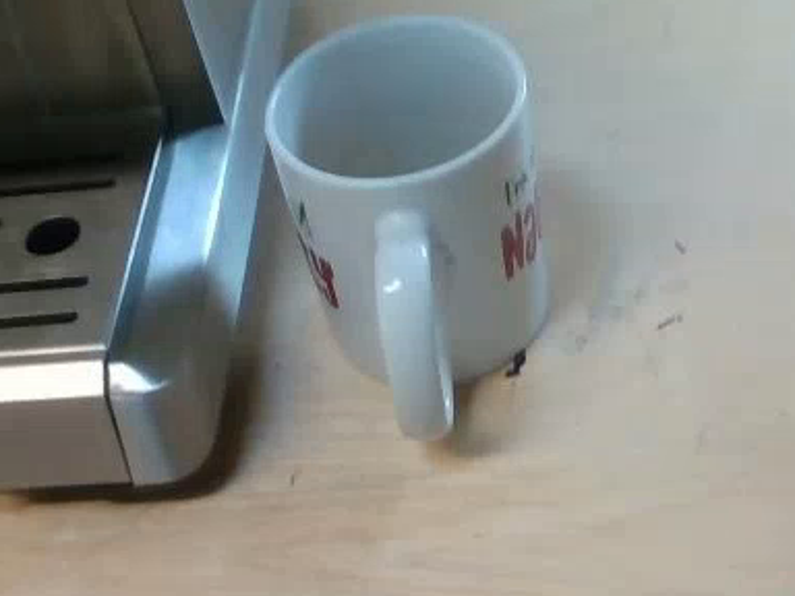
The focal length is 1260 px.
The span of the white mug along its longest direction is 5 inches.
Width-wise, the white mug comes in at 3 inches.
